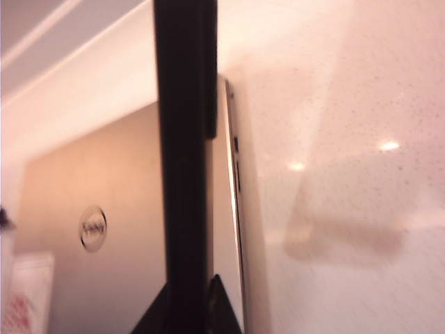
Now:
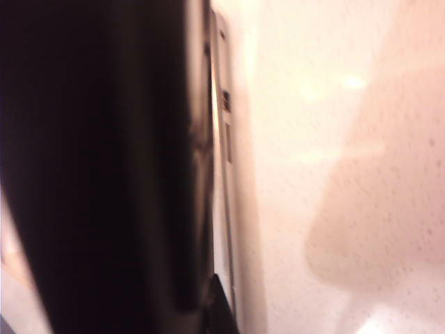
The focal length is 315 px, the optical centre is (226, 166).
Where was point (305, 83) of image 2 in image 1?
[299, 133]
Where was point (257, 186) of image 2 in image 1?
[259, 213]
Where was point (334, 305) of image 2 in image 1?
[334, 306]
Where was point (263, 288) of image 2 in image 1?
[265, 305]
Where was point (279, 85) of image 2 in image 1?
[278, 134]
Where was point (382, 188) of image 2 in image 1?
[366, 201]
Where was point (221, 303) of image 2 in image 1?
on the gripper
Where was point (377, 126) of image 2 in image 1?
[357, 159]
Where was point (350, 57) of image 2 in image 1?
[332, 115]
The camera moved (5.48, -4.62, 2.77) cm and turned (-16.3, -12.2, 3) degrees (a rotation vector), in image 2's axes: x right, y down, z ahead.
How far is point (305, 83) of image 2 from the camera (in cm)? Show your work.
Same point in image 1: (299, 133)
Lens distortion: small
Without the rotation = (299, 133) rotated by (16.3, 12.2, -3) degrees = (380, 23)
Disparity in x = 380 - 305 = 75 px
Pixels from centre = 380 - 226 = 154 px
Depth = (focal length * move right - pixels from centre * move ahead) / disparity = (315 * 5.48 - 154 * 2.77) / 75 = (1726.2 - 426.58) / 75 = 1299.62 / 75 = 17.3 cm
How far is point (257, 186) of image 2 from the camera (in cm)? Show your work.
Same point in image 1: (259, 213)
Lens distortion: small
Without the rotation = (259, 213) rotated by (16.3, 12.2, -3) degrees = (330, 119)
Disparity in x = 330 - 257 = 73 px
Pixels from centre = 330 - 226 = 104 px
Depth = (focal length * move right - pixels from centre * move ahead) / disparity = (315 * 5.48 - 104 * 2.77) / 73 = (1726.2 - 288.08) / 73 = 1438.12 / 73 = 19.7 cm
